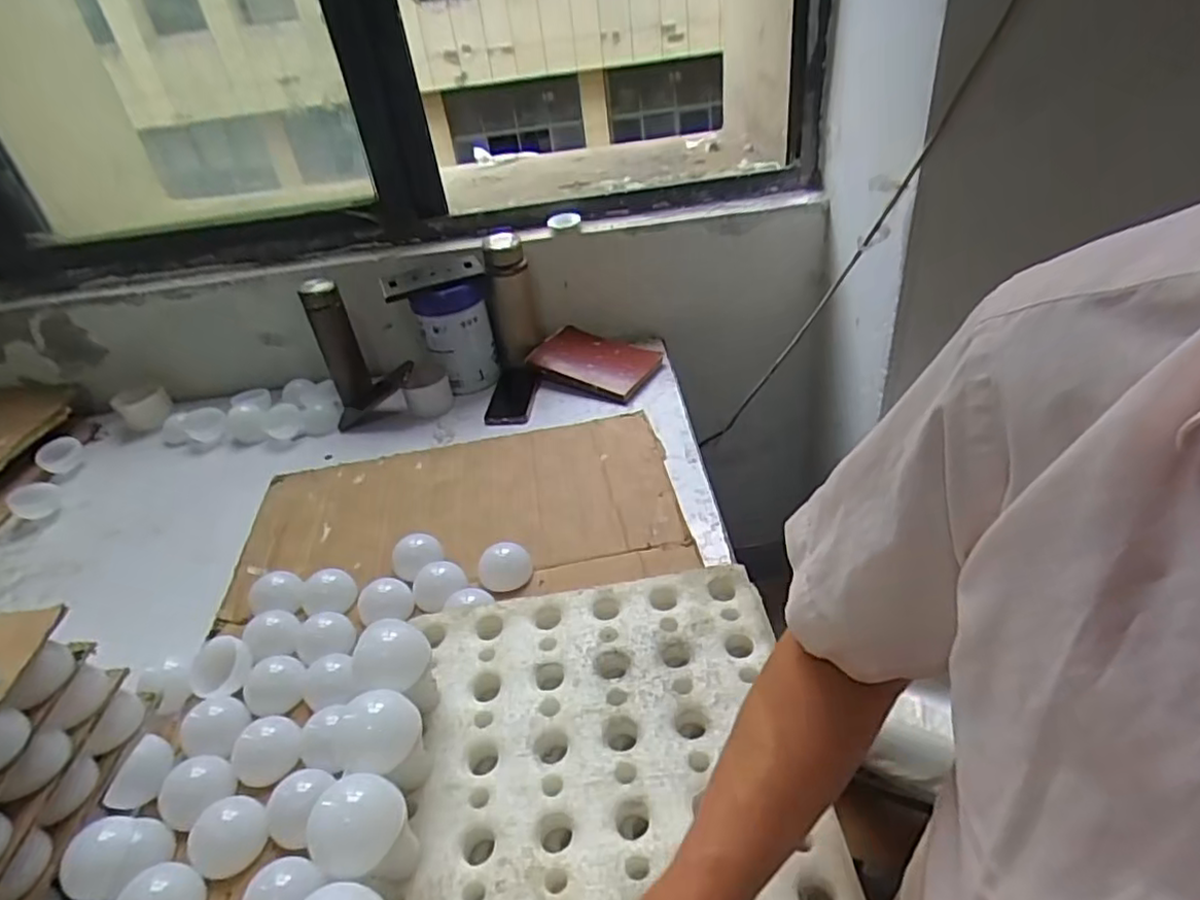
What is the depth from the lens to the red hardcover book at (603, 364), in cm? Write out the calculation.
Edge pixels: (535, 347), (649, 381)
True size parallel to the image plane ~ 21.3 cm
Size in pixels = sqrt((649 - 535)**2 + (381 - 347)**2) = 119 px
Focal length ~ 670 px
Distance from the camera = focal length * true size / size in pixels = 670 * 21.3 / 119 = 119.9 cm
